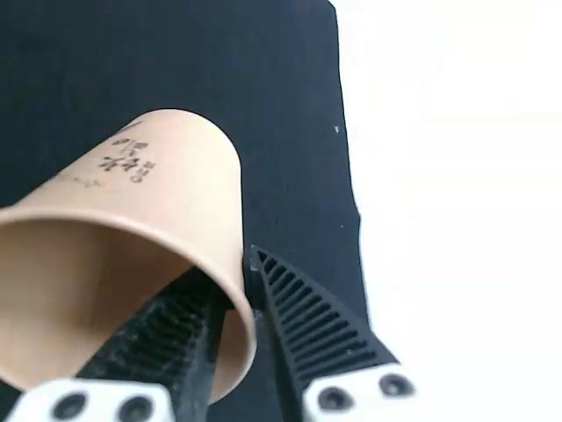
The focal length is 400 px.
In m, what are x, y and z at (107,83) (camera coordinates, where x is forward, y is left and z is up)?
(0.210, 0.088, 0.064)

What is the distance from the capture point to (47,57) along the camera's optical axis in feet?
0.624

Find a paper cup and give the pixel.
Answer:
(133, 194)

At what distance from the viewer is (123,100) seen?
214mm

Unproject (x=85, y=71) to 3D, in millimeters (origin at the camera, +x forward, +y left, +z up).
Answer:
(203, 96, 68)

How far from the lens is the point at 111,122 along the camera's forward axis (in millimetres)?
208

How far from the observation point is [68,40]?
0.199 m

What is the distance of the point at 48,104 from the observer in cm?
18.7

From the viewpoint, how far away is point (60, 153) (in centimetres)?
18.7

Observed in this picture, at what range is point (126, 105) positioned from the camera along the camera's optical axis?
0.707ft

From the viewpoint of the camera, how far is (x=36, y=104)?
0.600 ft
